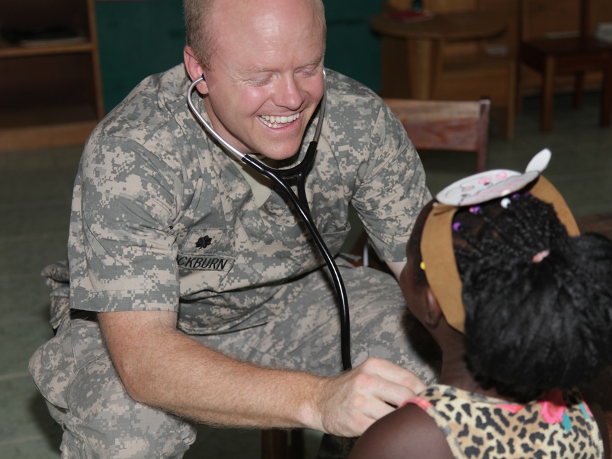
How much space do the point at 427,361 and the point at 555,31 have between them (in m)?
4.03

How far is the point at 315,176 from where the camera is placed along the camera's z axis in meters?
1.67

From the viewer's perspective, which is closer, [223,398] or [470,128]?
[223,398]

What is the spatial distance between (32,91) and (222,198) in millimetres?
3588

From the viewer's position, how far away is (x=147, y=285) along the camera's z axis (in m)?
1.36

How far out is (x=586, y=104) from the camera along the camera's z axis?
5067mm

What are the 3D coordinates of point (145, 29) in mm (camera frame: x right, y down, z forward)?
(-890, -1107, 4527)

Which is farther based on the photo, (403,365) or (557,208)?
(403,365)

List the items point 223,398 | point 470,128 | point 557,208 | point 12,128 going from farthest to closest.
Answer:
point 12,128, point 470,128, point 223,398, point 557,208

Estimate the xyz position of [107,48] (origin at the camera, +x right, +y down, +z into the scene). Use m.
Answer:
(-1.10, -1.01, 4.54)

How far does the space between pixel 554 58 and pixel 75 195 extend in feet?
11.6

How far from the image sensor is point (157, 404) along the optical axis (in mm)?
1349

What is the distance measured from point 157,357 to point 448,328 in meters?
0.50

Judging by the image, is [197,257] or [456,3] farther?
[456,3]

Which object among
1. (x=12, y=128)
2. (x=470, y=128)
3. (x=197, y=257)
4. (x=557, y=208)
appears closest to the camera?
(x=557, y=208)

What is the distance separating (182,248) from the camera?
158 centimetres

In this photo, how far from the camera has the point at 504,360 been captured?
903 mm

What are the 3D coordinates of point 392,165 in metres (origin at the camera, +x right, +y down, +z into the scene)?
(0.18, -0.13, 1.70)

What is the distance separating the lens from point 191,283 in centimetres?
160

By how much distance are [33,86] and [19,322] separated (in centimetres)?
241

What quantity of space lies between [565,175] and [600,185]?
0.60ft

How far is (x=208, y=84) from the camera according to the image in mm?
1506

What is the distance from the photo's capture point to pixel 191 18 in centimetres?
150
